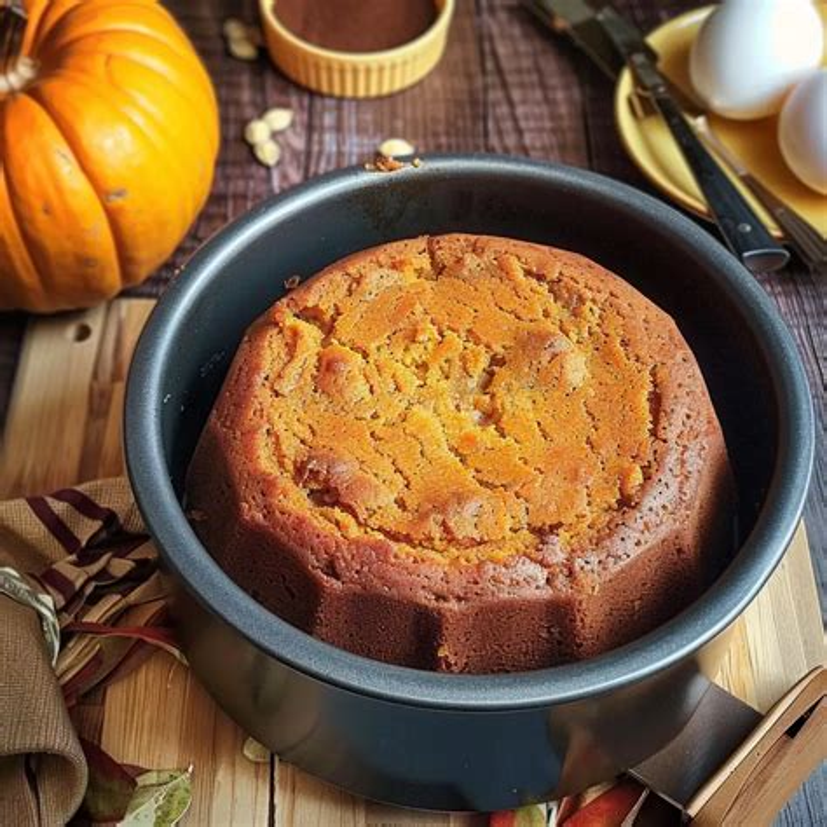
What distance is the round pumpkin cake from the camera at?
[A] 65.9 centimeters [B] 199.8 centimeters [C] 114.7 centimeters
[A]
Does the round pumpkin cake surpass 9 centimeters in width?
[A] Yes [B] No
[A]
